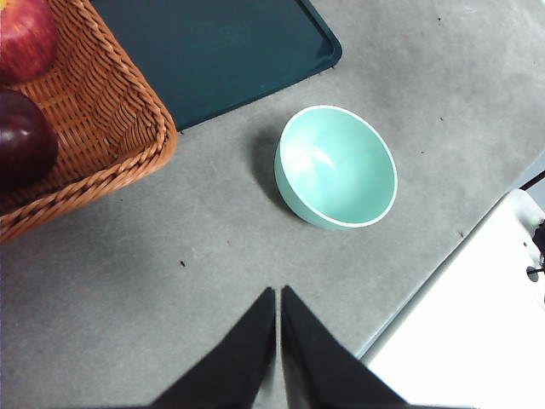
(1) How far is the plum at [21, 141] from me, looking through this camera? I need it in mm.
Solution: 238
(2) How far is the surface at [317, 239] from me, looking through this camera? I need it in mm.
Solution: 373
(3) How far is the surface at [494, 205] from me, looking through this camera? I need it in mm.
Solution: 492
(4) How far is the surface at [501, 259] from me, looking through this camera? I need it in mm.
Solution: 457
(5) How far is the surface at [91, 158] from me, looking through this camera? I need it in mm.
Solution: 308
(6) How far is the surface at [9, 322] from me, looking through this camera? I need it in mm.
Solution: 256
